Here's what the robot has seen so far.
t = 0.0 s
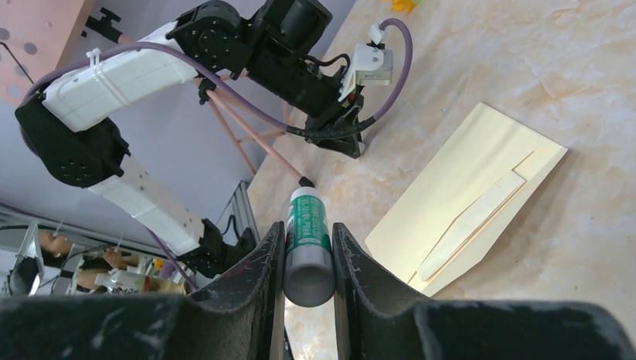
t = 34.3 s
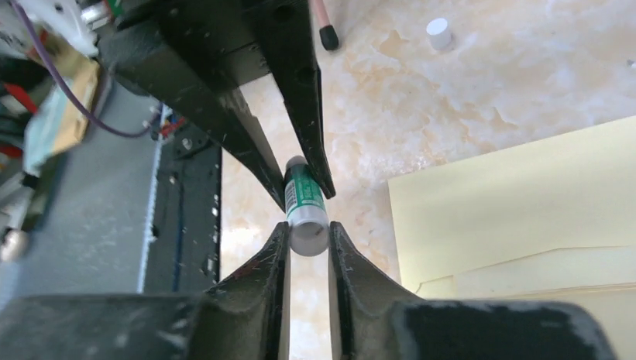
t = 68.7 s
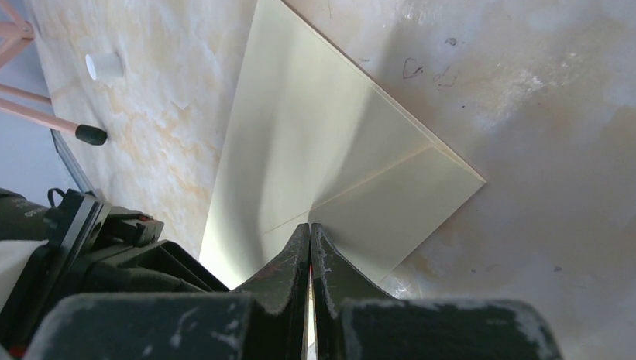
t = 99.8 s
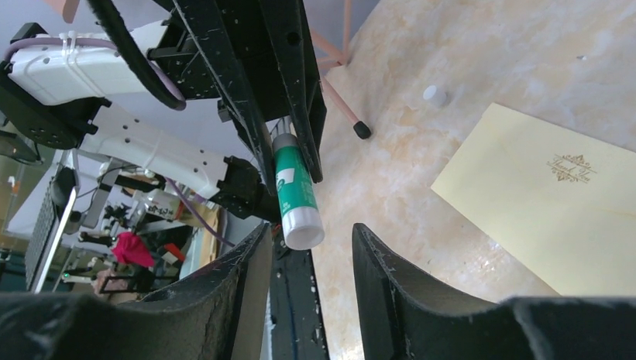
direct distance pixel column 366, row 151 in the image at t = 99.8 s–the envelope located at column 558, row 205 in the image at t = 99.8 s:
0.280 m
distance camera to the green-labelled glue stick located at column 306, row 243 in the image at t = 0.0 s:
0.127 m
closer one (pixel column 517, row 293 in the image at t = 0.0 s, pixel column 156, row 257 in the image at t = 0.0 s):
pixel column 517, row 293 in the image at t = 0.0 s
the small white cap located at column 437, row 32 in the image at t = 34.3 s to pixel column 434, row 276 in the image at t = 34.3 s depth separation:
0.059 m
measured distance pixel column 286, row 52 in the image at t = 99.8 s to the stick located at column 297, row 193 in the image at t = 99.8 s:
0.082 m
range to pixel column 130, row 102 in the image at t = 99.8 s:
0.770 m
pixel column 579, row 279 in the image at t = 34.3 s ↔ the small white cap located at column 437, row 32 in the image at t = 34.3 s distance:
0.233 m
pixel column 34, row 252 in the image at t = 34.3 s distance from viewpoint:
0.587 m
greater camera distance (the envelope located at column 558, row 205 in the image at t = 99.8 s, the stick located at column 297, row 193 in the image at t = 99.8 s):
the envelope
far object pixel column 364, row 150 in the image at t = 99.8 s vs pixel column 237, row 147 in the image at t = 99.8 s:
pixel column 237, row 147 in the image at t = 99.8 s
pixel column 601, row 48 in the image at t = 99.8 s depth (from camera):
0.276 m
